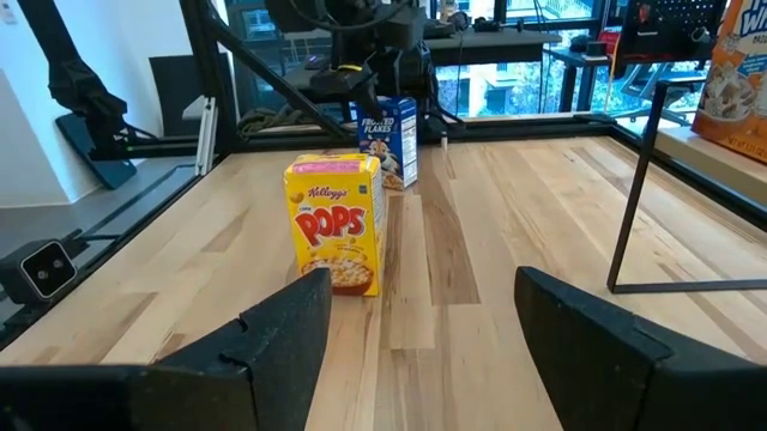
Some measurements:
Would shoving the orange box near (731, 117) leftward bring it closer to the middle of the picture?
Yes.
If you had to point to where the orange box near (731, 117) isn't, would you point right or left of centre?
Left.
